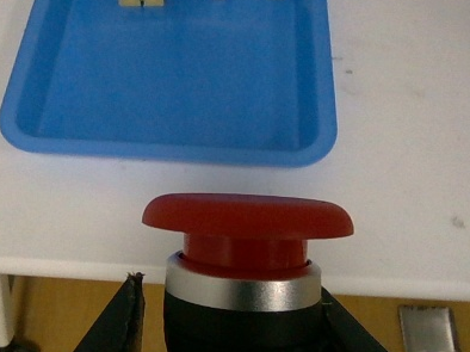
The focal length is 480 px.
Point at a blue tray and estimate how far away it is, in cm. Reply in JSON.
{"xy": [199, 78], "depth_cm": 42.9}
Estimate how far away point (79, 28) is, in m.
0.466
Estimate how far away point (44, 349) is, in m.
1.065
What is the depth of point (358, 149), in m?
0.389
